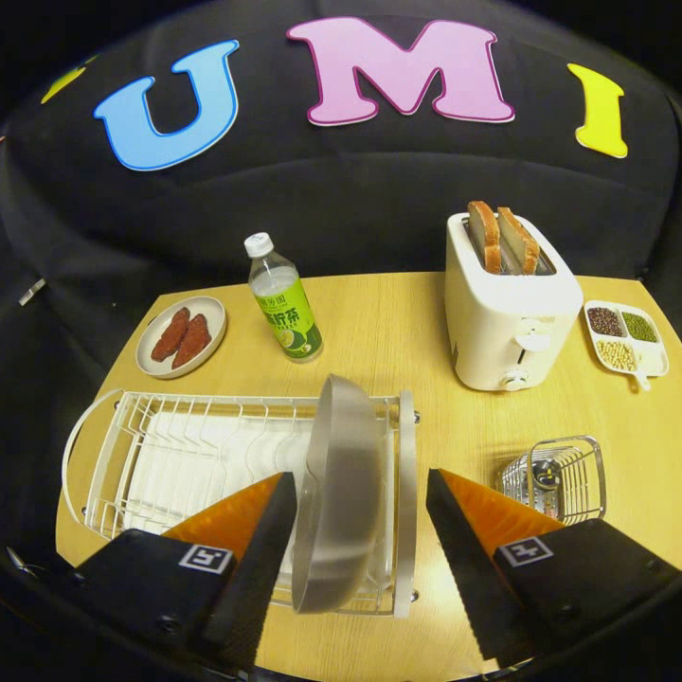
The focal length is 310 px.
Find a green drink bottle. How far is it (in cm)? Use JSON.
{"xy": [281, 300], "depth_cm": 34.7}
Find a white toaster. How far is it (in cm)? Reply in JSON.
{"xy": [510, 313], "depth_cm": 25.6}
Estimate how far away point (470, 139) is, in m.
0.375
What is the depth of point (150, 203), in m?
0.440
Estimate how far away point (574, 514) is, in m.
0.230
